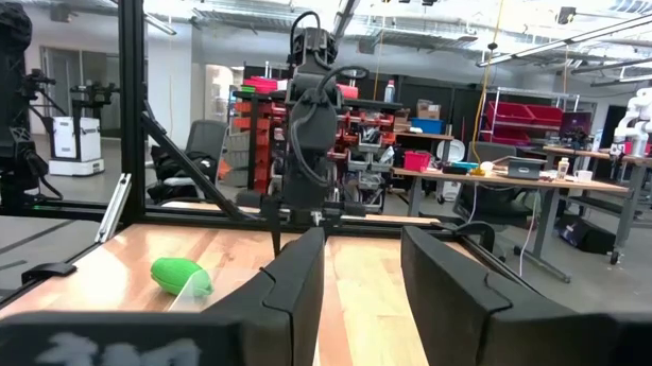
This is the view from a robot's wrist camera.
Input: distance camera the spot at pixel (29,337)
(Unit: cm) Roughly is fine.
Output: about 4 cm
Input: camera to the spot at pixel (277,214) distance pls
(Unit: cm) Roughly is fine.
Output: about 47 cm
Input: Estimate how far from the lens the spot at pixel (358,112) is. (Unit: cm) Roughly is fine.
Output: about 227 cm
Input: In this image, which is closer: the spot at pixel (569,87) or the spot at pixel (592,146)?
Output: the spot at pixel (592,146)
